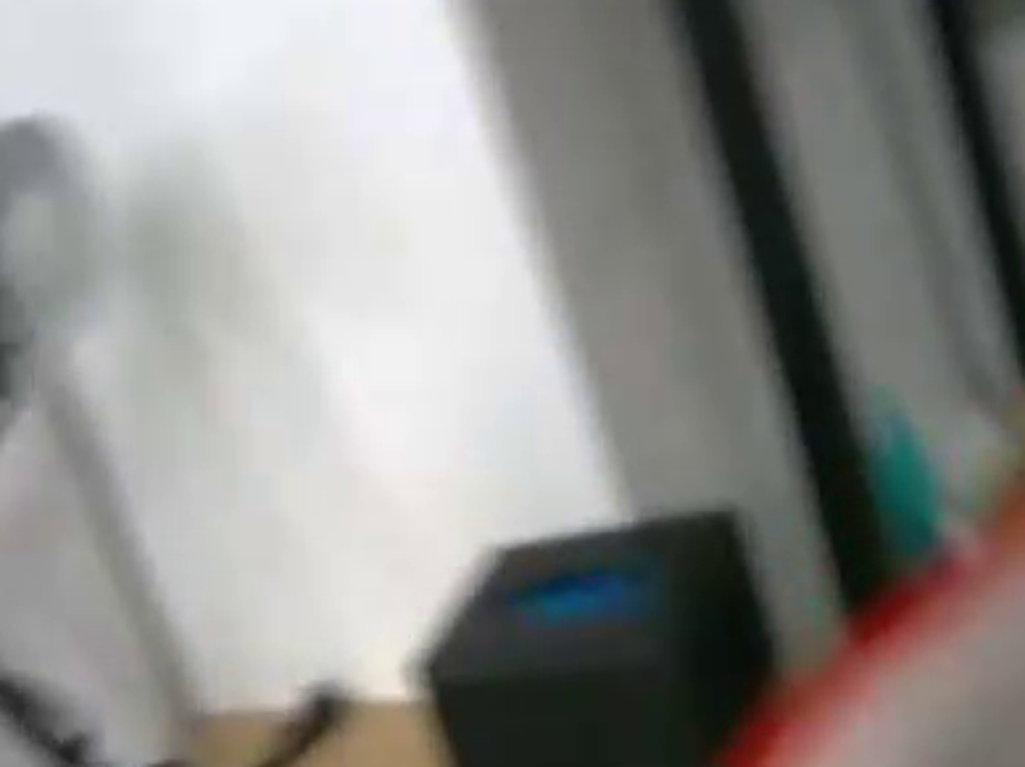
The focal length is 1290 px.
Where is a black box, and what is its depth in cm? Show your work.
Location: (599, 668)
Opposite edges: (436, 709), (770, 646)
Size in the image = √((770 − 436)² + (709 − 646)²) = 340 px
True size ≈ 22.0 cm
Distance = focal length × true size ÷ size in the image = 1290 × 22.0 ÷ 340 = 83.5 cm
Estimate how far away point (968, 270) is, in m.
1.318
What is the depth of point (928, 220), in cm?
133.3
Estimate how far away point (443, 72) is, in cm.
85.6
